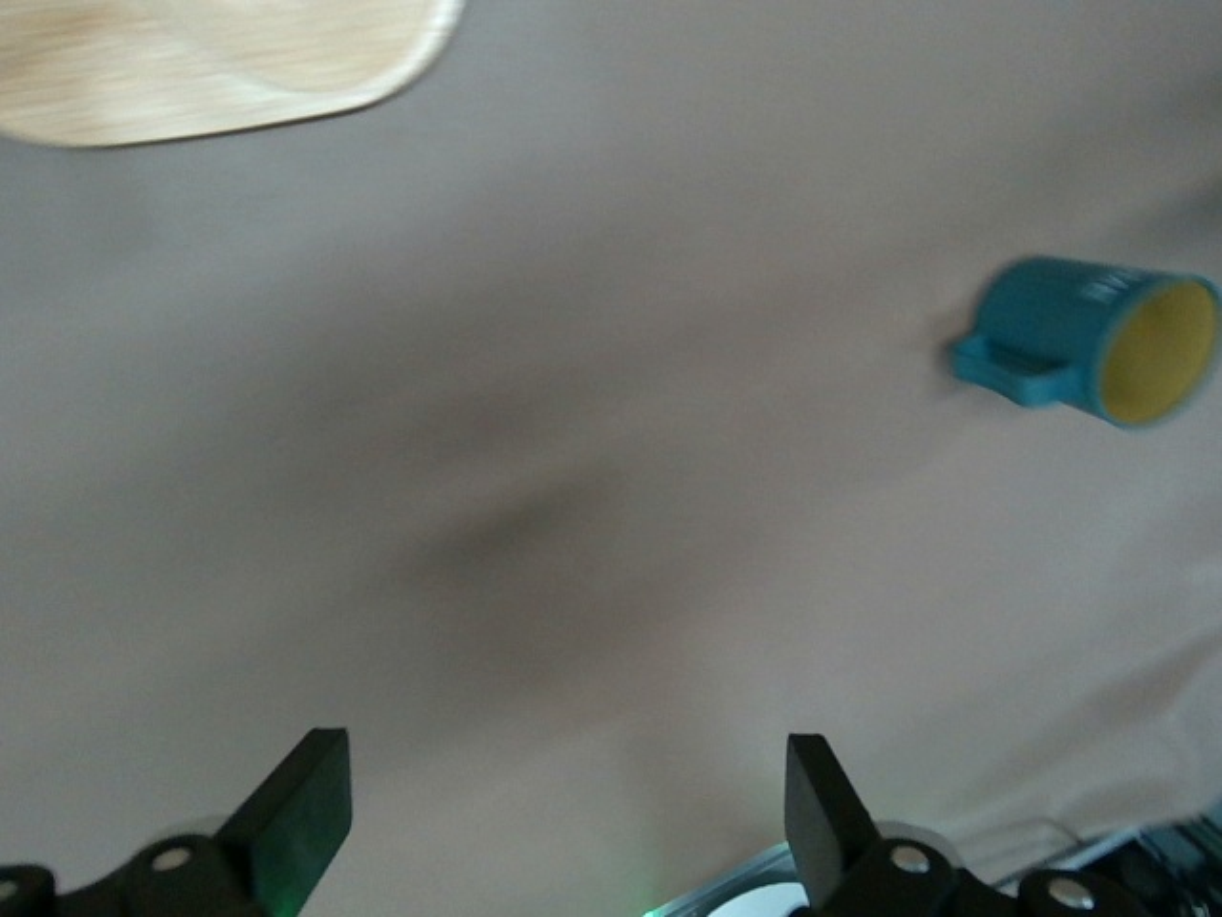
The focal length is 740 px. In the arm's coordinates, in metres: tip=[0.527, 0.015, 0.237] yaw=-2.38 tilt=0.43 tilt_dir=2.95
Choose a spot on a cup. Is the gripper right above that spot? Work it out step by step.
Cup: at (1100, 367)
Spot straight below the gripper: (470, 398)
Gap right in the image ~ 0.306 m
Gap up in the image ~ 0.009 m
Image right, in the arm's axes = (cos(yaw), sin(yaw)) = (cos(-2.38), sin(-2.38)) = (-0.724, -0.690)
Image up, in the arm's axes = (-sin(yaw), cos(yaw)) = (0.690, -0.724)
Move = gap right * image right + gap up * image up = 0.306 * (-0.724, -0.690) + 0.009 * (0.690, -0.724) = (-0.215, -0.218) m
Target = tip + move = (0.527, 0.015) + (-0.215, -0.218) = (0.312, -0.203) m
Length of the move = sqrt((-0.215)**2 + (-0.218)**2) = 0.306 m
Lined up (within 0.02 m)? 0.306 >= 0.02, so no
